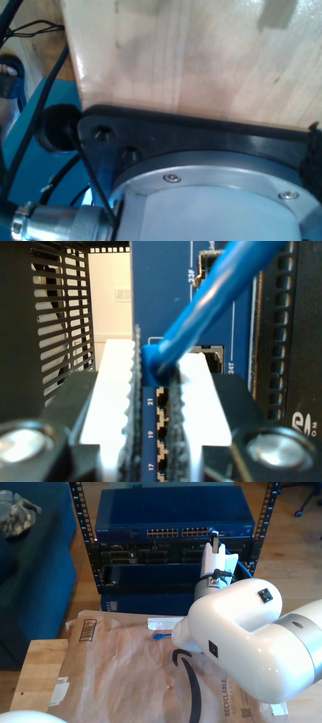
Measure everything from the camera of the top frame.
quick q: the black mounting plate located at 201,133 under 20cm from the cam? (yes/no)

yes

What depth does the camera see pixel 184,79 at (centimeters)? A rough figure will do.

Depth: 12cm.

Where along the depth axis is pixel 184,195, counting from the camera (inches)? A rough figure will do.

Roughly 5in from the viewpoint.

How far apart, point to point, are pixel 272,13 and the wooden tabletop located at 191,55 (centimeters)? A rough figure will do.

They're about 3cm apart.

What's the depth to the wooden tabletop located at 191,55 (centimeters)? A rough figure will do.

I'd say 12cm.

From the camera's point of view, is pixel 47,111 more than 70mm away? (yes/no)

yes

